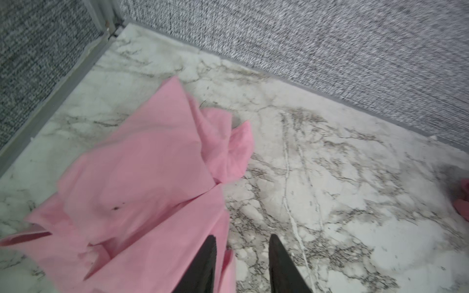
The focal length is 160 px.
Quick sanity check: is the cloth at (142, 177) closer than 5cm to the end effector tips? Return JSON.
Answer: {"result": false}
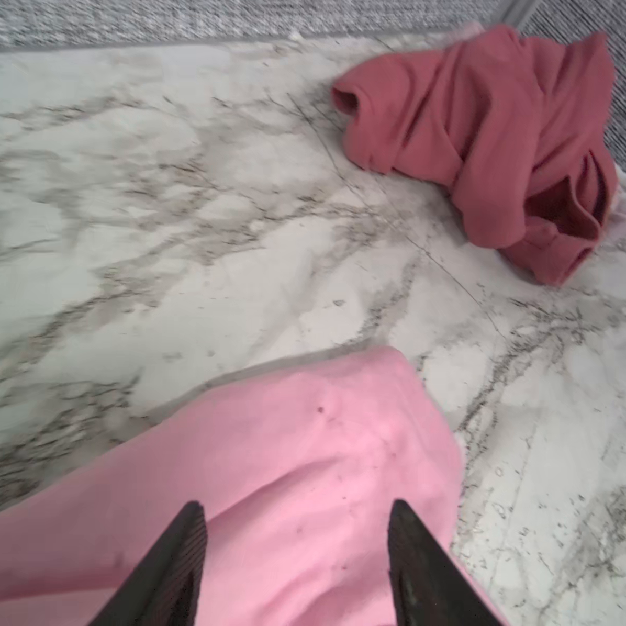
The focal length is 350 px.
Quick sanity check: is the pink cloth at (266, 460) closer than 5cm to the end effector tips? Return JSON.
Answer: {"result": false}
